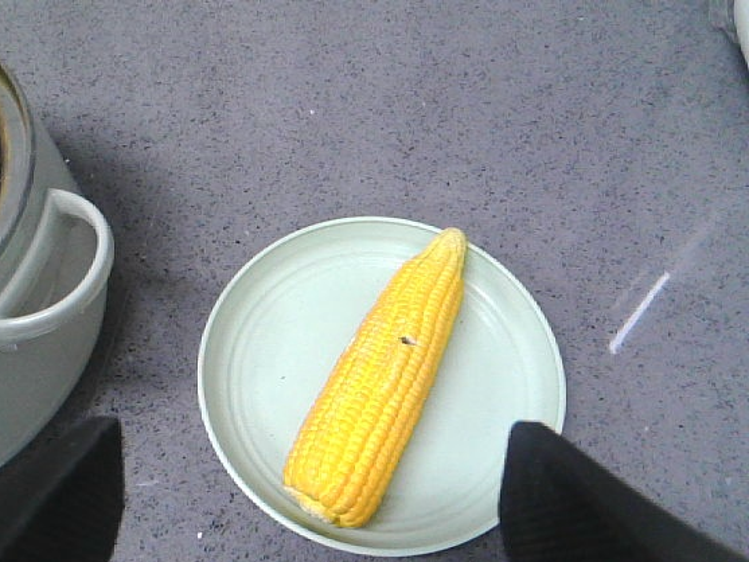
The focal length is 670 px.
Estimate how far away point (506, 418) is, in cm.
36.2
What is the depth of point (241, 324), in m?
0.384
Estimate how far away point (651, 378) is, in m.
0.391
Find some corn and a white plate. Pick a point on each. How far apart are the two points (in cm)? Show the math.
Corn: at (365, 413), depth ~ 32.1 cm
White plate: at (287, 315), depth ~ 39.4 cm
Offset in the image plane ~ 6.1 cm
Depth offset = 39.4 - 32.1 = 7.3 cm
Straight-line distance = sqrt(offset in the image plane**2 + depth offset**2) = sqrt(6.1**2 + 7.3**2) = 9.5 cm
